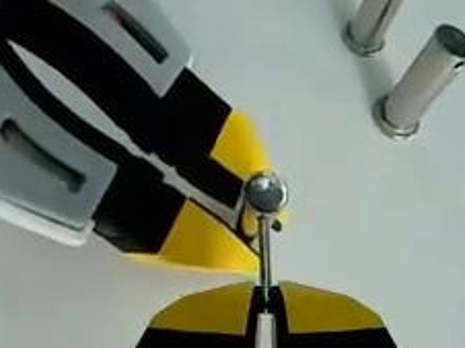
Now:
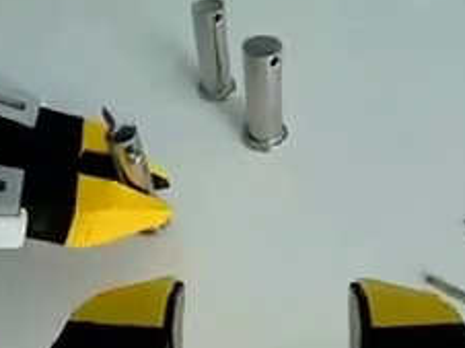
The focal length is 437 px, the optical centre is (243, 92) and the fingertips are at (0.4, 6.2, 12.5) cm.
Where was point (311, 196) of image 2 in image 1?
[417, 210]
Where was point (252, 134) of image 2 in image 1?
[385, 113]
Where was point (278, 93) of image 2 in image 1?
[438, 90]
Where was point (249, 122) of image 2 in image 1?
[389, 98]
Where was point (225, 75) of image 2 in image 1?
[381, 31]
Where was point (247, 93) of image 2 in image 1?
[408, 74]
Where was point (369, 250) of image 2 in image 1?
[441, 291]
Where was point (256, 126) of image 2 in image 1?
[393, 107]
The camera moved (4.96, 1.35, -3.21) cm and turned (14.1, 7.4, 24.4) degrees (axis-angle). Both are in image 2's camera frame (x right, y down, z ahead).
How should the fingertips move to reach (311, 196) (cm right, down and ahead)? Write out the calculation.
Match in image 1: (417, 210)
Lens distortion: too large to triangulate
Estimated depth ≈ 22.0 cm
Right of the camera ≈ 3.5 cm
Down from the camera ≈ 5.4 cm
From the fingertips = (right, down, depth) - fingertips = (3.5, 5.4, 22.0) - (0.4, 6.2, 12.5) = (3.1, -0.8, 9.5) cm
If I closed now, would that point be between the fingertips? no
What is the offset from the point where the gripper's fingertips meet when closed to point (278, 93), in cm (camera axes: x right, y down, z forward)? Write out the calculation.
Match in image 1: (438, 90)
Lens distortion: too large to triangulate
Estimated depth ≈ 22.9 cm
Right of the camera = (x - centre x) × depth / focal length = (278 - 243) × 22.9 / 437 = 1.8 cm
Down from the camera = (y - centre y) × depth / focal length = (93 - 92) × 22.9 / 437 = 0.1 cm
From the fingertips = (right, down, depth) - fingertips = (1.8, 0.1, 22.9) - (0.4, 6.2, 12.5) = (1.4, -6.1, 10.4) cm
If I closed now, would that point be between the fingertips? no
